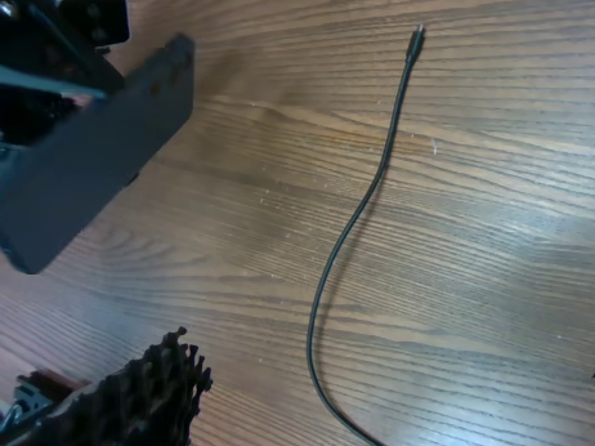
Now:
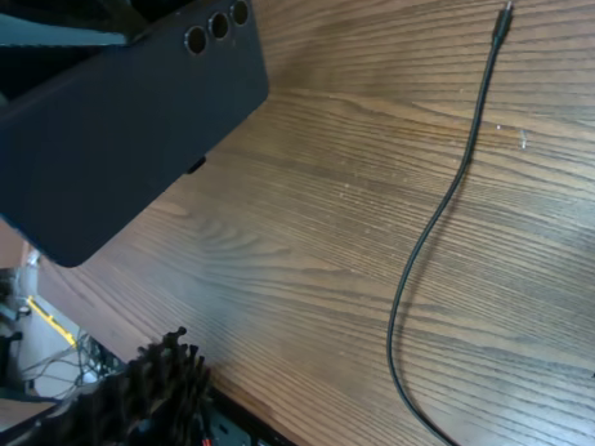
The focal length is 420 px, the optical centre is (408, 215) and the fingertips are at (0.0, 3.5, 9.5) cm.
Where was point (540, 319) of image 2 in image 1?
[451, 311]
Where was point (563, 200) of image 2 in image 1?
[469, 201]
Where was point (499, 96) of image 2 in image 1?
[412, 107]
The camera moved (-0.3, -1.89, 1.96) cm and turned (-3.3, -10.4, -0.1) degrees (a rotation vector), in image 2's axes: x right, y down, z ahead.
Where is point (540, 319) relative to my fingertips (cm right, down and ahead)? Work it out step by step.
Same point in image 1: (451, 311)
Lens distortion: small
Corrected for the turn = (451, 311) rotated by (3.3, 10.4, 0.1) degrees = (529, 289)
Disparity in y = 289 − 319 = -30 px
Pixels from centre = 289 − 215 = 74 px
Depth = (focal length × move down − pixels from centre × move ahead) ÷ disparity = (420 × (-1.89) − 74 × 1.96) ÷ (-30) = (-793.8 − 145.04) ÷ (-30) = -938.84 ÷ (-30) = 31.3 cm
Right of the camera = (x − centre x) × depth ÷ focal length = (540 − 408) × 31.3 ÷ 420 = 9.8 cm
Down from the camera = (y − centre y) × depth ÷ focal length = (319 − 215) × 31.3 ÷ 420 = 7.8 cm
Offset = (right, down, depth) − fingertips = (9.8, 7.8, 31.3) − (0.0, 3.5, 9.5) = (9.8, 4.3, 21.8) cm
If I closed now, would that point be between the fingertips? no
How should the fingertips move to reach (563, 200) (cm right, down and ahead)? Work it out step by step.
Same point in image 1: (469, 201)
Lens distortion: small
Corrected for the turn = (469, 201) rotated by (3.3, 10.4, 0.1) degrees = (550, 176)
Disparity in y = 176 − 200 = -24 px
Pixels from centre = 176 − 215 = -39 px
Depth = (focal length × move down − pixels from centre × move ahead) ÷ disparity = (420 × (-1.89) − (-39) × 1.96) ÷ (-24) = (-793.8 − (-76.44)) ÷ (-24) = -717.36 ÷ (-24) = 29.9 cm
Right of the camera = (x − centre x) × depth ÷ focal length = (563 − 408) × 29.9 ÷ 420 = 11.0 cm
Down from the camera = (y − centre y) × depth ÷ focal length = (200 − 215) × 29.9 ÷ 420 = -1.1 cm
Offset = (right, down, depth) − fingertips = (11.0, -1.1, 29.9) − (0.0, 3.5, 9.5) = (11.0, -4.6, 20.4) cm
If I closed now, would that point be between the fingertips? no
